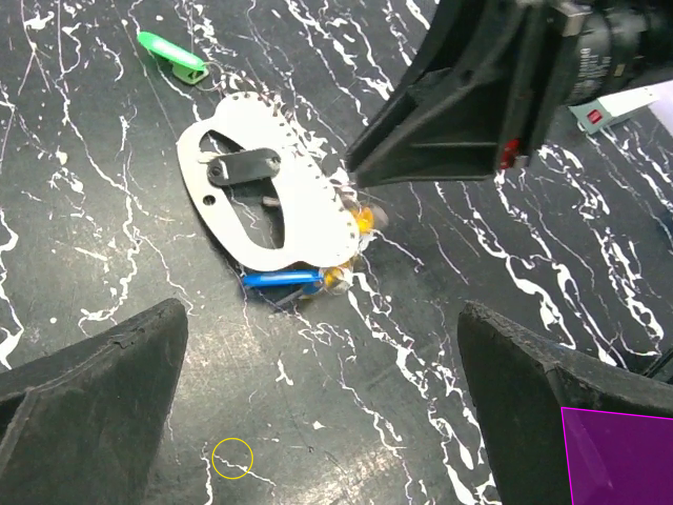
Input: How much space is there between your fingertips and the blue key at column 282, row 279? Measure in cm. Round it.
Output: roughly 12 centimetres
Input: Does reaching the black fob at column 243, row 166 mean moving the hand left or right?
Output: left
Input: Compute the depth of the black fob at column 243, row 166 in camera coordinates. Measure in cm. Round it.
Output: roughly 30 centimetres
